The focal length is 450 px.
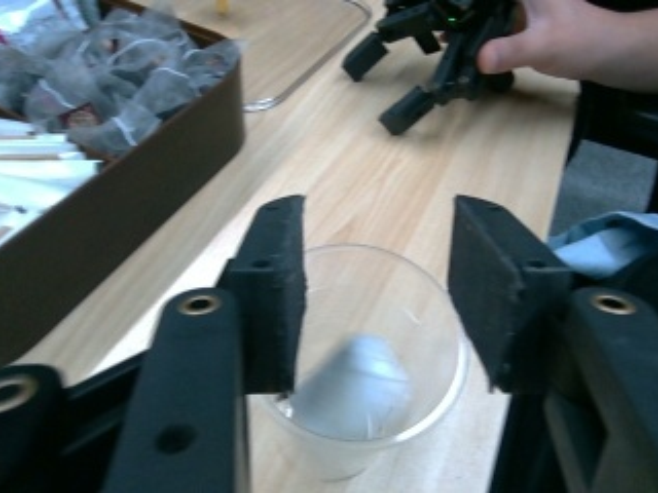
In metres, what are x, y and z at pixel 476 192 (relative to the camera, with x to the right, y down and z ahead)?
(0.107, -0.040, 0.321)

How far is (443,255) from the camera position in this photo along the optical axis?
28.1 centimetres

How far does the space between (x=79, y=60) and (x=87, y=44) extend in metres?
0.025

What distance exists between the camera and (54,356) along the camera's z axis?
223 mm

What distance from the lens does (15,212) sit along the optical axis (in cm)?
21.3

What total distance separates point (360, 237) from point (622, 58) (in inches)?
9.77

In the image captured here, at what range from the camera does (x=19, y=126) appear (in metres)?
0.246

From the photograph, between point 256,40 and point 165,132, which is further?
point 256,40

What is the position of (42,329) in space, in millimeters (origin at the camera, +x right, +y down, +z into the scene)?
(-142, 41, 226)

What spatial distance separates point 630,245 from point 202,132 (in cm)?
31.6

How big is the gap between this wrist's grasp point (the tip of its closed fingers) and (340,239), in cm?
17.2

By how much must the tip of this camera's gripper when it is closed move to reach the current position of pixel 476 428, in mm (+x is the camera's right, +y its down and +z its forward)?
(57, 87, 102)

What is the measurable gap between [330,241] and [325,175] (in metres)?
0.061

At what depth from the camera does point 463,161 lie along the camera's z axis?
0.341m

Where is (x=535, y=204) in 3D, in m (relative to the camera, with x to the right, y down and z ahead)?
(0.150, -0.031, 0.317)

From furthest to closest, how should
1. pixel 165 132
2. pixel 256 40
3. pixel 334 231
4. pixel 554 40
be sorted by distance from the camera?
1. pixel 256 40
2. pixel 554 40
3. pixel 334 231
4. pixel 165 132

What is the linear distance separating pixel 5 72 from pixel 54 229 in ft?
0.392

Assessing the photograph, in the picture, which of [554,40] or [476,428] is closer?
[476,428]

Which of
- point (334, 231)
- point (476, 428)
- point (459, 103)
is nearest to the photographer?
point (476, 428)

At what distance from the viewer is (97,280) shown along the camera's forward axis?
0.810 ft

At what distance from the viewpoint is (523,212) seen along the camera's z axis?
1.022ft

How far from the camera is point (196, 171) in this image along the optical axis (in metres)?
0.287

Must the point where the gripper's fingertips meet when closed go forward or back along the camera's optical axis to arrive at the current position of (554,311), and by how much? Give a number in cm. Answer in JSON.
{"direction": "back", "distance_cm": 3.3}

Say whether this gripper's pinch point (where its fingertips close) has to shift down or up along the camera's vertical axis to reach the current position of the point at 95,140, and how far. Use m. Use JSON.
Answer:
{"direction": "up", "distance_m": 0.058}

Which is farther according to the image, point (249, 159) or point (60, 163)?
point (249, 159)

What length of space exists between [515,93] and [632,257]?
18.2 cm

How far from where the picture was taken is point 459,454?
0.675ft
